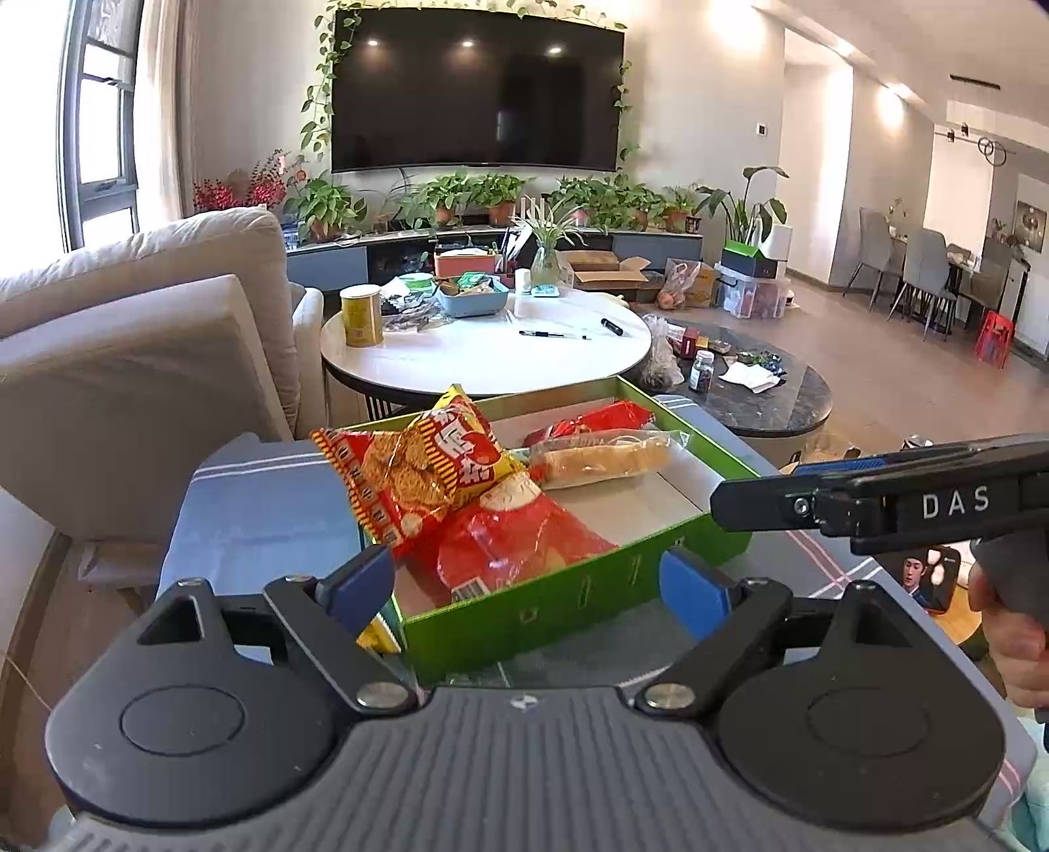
* **dark stone table position in the image:** (789, 406)
* **white round table pixel:** (486, 355)
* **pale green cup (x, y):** Can't see any pale green cup
* **estimated depth of the red packet located at (590, 419):** 40.7 cm
* **pixel of the wrapped bread roll:** (602, 455)
